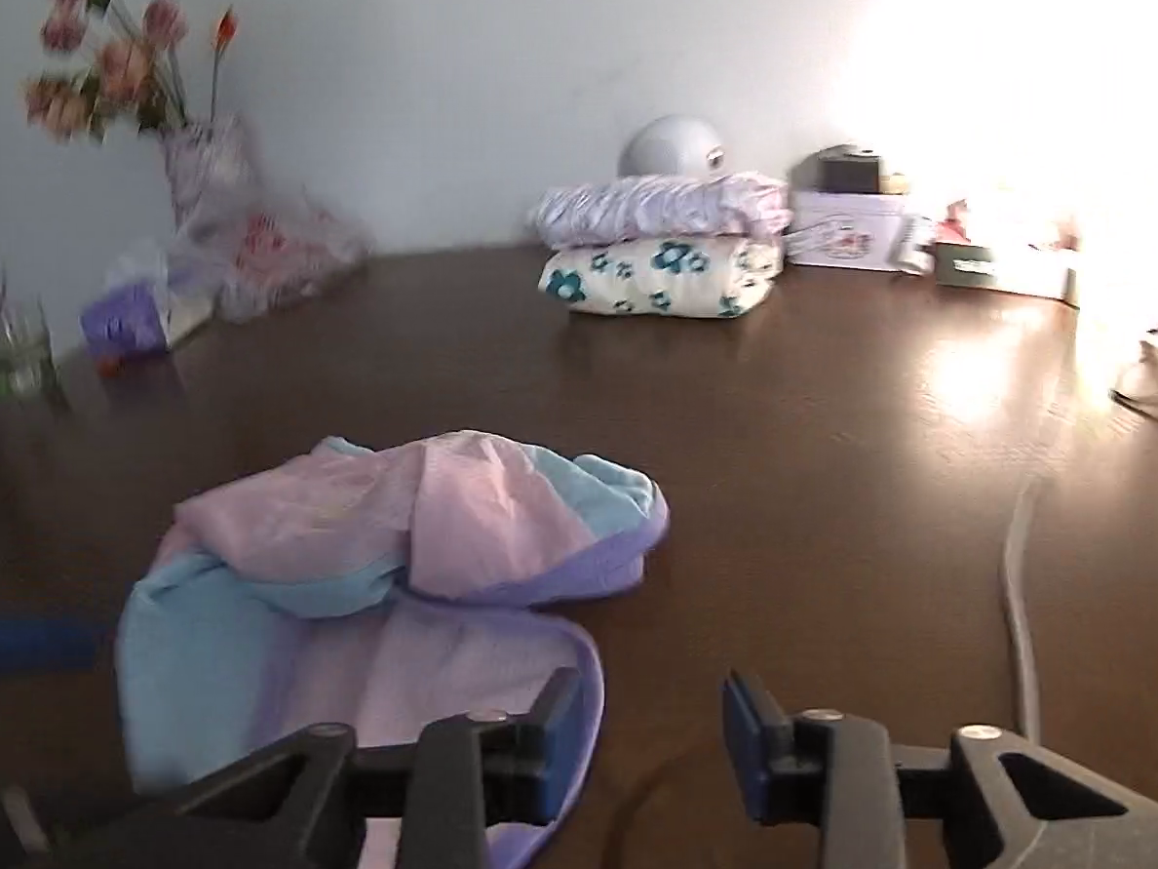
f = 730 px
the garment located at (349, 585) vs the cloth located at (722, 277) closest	garment
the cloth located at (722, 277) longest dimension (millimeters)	166
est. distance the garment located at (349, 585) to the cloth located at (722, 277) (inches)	12.3
